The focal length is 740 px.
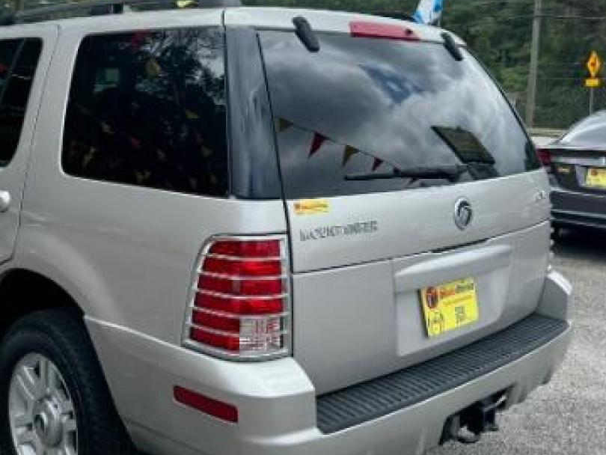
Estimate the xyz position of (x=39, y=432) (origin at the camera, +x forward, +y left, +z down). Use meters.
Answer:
(2.64, 0.94, 0.73)

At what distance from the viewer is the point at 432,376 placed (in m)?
2.51

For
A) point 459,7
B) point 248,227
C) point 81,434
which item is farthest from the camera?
point 459,7

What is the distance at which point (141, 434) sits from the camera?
2.30 meters

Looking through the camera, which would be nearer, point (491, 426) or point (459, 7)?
point (491, 426)

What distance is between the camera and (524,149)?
314 centimetres

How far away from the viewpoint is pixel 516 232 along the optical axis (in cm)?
291

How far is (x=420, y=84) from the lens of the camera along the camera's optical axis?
2701 millimetres

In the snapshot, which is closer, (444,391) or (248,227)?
(248,227)

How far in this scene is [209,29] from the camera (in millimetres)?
2255

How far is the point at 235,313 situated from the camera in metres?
2.05

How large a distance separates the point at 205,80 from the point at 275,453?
3.54ft

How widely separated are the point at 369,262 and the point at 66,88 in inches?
48.9

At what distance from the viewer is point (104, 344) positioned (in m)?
2.32

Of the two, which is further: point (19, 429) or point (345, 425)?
point (19, 429)

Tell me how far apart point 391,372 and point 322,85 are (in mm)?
945

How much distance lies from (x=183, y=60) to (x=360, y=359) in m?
1.07

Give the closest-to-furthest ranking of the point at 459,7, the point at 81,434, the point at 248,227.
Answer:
the point at 248,227 → the point at 81,434 → the point at 459,7

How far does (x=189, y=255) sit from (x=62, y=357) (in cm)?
70

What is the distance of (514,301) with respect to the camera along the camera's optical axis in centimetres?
299

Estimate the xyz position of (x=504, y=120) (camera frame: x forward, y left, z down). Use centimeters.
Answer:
(309, -82, -44)

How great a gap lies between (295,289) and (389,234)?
399 mm

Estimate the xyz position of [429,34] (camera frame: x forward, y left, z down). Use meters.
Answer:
(2.93, -0.49, -0.76)
